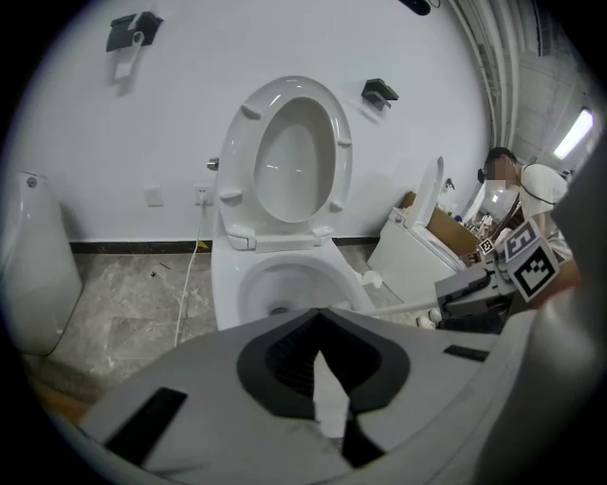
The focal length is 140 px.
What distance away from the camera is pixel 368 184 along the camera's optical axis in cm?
91.3

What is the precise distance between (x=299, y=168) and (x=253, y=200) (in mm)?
161

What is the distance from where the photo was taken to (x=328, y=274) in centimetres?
41.5

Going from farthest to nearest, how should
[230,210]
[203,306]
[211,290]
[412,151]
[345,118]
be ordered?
1. [412,151]
2. [211,290]
3. [203,306]
4. [345,118]
5. [230,210]

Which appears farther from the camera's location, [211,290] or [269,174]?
[211,290]

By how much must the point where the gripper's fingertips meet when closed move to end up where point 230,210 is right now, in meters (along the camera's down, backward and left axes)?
(-0.117, -0.183, 0.192)

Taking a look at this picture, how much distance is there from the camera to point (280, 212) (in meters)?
0.375

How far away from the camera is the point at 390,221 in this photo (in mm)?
902

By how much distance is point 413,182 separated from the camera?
1.094 metres

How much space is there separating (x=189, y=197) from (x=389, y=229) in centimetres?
116.4

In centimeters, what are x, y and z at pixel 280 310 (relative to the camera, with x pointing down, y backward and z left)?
(26.4, -48.5, 11.9)

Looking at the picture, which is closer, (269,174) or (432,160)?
(269,174)

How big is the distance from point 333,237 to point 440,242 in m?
0.845

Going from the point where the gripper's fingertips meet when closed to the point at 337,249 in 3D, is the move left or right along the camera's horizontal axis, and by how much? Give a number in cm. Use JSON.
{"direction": "right", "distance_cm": 7.6}

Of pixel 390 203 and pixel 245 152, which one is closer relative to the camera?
pixel 245 152

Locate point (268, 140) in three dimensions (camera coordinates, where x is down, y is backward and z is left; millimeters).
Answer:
(-236, -296, 106)

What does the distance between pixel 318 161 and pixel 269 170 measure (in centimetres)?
14.0

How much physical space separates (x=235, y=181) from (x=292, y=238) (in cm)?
20.4

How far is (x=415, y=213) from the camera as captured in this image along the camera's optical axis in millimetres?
753

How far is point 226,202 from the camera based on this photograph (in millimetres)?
276

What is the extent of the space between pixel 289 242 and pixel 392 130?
940 mm

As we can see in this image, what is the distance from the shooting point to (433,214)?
3.156 ft

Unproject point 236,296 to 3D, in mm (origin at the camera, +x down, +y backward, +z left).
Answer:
(114, -249, 149)

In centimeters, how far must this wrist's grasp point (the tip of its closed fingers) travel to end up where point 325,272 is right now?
31.5

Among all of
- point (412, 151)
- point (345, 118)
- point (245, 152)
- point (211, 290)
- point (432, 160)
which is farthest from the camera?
point (412, 151)

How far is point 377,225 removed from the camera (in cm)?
126.4

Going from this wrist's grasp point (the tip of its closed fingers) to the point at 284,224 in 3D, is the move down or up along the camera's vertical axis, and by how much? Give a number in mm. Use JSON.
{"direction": "up", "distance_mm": 89}
